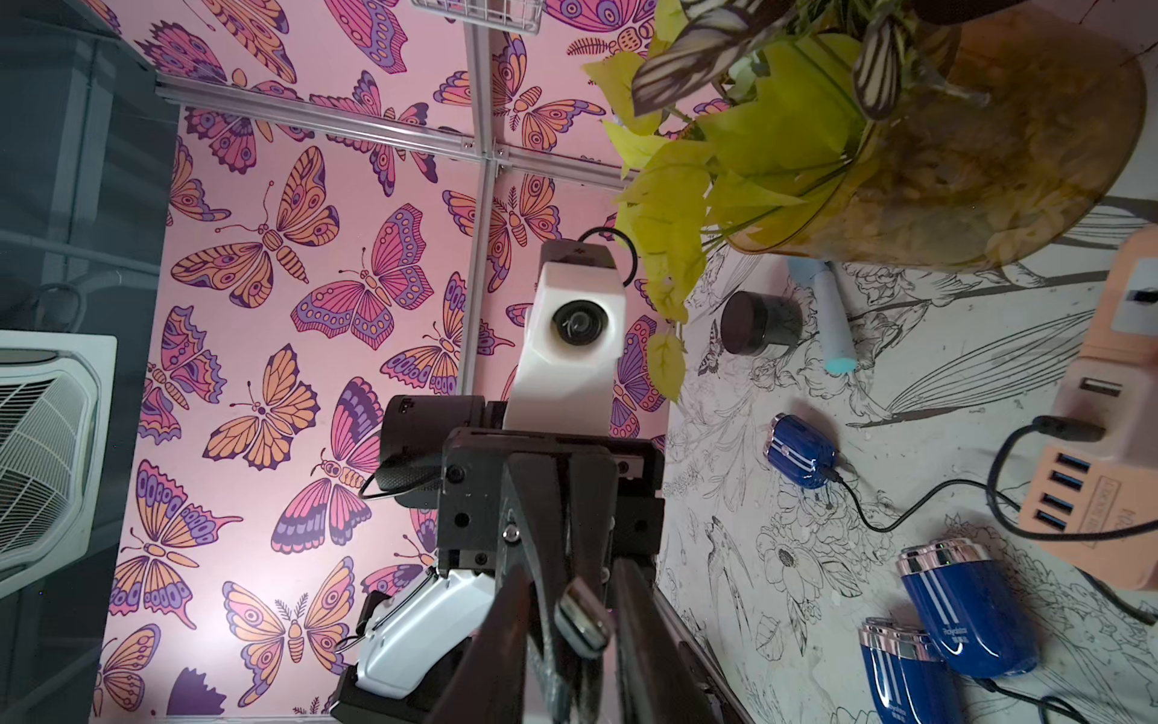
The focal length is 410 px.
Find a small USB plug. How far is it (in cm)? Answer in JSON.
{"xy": [582, 619], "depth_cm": 10.1}
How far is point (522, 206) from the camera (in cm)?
82.4
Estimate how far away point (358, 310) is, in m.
0.772
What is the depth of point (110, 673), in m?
0.705
